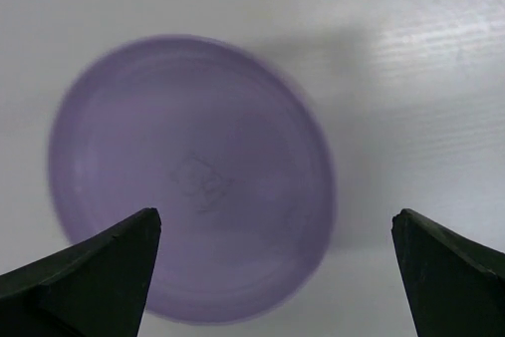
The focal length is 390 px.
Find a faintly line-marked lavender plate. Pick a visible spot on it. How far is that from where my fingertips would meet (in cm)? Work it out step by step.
Where the fingertips would meet: pixel (274, 216), depth ≈ 14.9 cm
Faintly line-marked lavender plate: pixel (180, 125), depth ≈ 26.5 cm
Forward = object depth − fingertip depth = 26.5 − 14.9 = 11.6 cm
Right of the fingertips ≈ -6.6 cm
Down from the fingertips ≈ -4.5 cm
Total distance = √(forward² + right² + down²) = √(11.6² + (-6.6)² + (-4.5)²) = 14.1 cm
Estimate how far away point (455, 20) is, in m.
0.23
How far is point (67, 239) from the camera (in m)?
0.31
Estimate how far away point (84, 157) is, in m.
0.28
